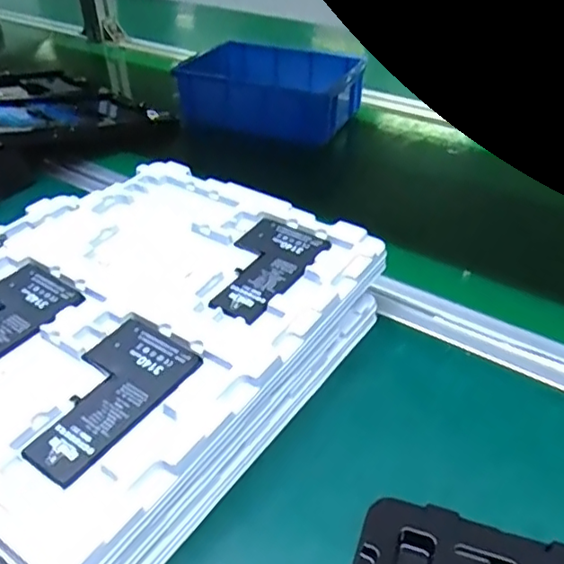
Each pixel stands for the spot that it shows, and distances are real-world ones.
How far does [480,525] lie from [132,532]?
0.546 feet

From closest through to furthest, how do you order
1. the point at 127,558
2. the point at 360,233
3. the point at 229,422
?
the point at 127,558 → the point at 229,422 → the point at 360,233

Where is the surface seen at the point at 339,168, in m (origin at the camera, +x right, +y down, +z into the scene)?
(0.066, -0.130, 0.667)

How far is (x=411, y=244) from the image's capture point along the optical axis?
26.28 inches

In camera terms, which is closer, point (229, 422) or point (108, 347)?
point (229, 422)

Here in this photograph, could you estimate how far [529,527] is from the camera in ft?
0.948

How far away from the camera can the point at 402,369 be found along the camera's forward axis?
0.384m

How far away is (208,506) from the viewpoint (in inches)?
11.97

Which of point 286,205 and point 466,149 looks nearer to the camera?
point 286,205

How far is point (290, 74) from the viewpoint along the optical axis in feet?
2.416

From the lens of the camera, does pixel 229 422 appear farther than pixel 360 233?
No

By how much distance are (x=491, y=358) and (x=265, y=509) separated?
18.5cm

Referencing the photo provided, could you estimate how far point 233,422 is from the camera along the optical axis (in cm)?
29.9

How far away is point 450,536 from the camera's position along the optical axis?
0.281 meters

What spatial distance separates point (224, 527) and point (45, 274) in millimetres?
200

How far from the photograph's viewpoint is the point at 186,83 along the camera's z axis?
0.670 meters

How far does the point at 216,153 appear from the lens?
28.12 inches

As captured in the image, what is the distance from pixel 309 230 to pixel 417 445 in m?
0.165

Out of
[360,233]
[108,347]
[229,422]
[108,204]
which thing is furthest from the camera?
[108,204]

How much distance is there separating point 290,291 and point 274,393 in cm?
6.9

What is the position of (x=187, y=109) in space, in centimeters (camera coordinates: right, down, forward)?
(-11.2, -20.4, 68.8)

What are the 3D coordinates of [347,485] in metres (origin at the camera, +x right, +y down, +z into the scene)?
(0.036, 0.111, 0.318)

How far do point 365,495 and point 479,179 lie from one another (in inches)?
16.83
